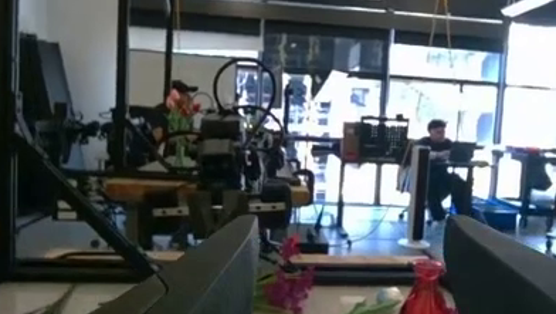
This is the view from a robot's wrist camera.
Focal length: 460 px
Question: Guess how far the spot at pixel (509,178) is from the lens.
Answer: Depth: 4.711 m.

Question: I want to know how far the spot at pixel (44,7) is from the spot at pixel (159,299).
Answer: Approximately 5.290 m.

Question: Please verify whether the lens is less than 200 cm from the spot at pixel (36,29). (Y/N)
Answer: N

